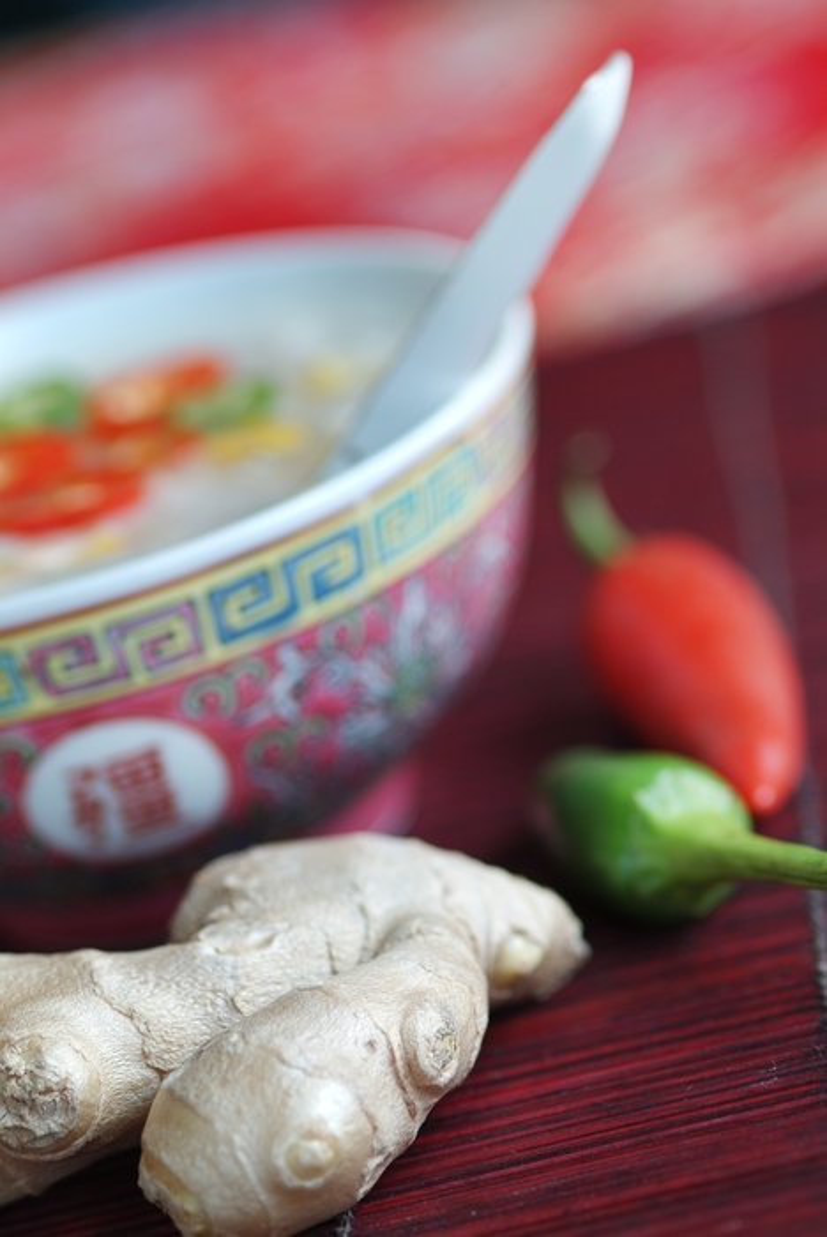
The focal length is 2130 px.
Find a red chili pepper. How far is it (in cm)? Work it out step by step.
Position in the image: (690, 649)
Edge pixels: (566, 483), (792, 790)
Apparent size = √((792 - 566)² + (790 - 483)²) = 381 px
Physical size ≈ 6.1 cm
Depth = focal length × physical size / apparent size = 2130 × 6.1 / 381 = 34.1 cm
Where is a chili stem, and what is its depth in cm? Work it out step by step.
Position in the image: (592, 520)
Edge pixels: (569, 476), (612, 557)
Apparent size = √((612 - 569)² + (557 - 476)²) = 92 px
Physical size ≈ 1.6 cm
Depth = focal length × physical size / apparent size = 2130 × 1.6 / 92 = 37.0 cm
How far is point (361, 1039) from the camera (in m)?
0.255
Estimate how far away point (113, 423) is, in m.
0.357
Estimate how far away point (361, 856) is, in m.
0.284
